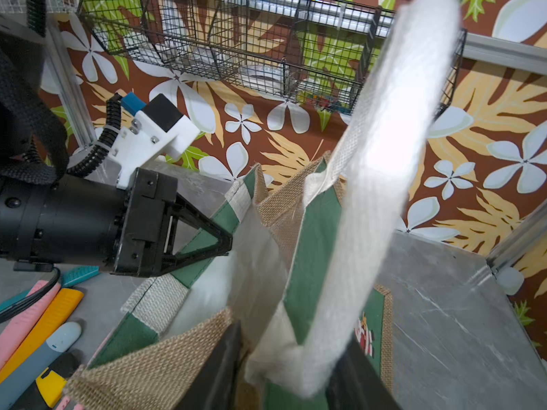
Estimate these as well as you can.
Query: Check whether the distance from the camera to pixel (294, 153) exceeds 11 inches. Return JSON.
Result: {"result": true}
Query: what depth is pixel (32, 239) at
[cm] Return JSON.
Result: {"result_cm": 13.5}
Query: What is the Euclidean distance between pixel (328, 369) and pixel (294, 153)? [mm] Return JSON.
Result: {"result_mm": 542}
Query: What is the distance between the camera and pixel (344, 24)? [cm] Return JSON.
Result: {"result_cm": 38.5}
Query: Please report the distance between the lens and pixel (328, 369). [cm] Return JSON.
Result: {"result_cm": 7.4}
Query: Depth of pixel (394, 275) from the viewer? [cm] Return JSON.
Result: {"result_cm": 49.2}
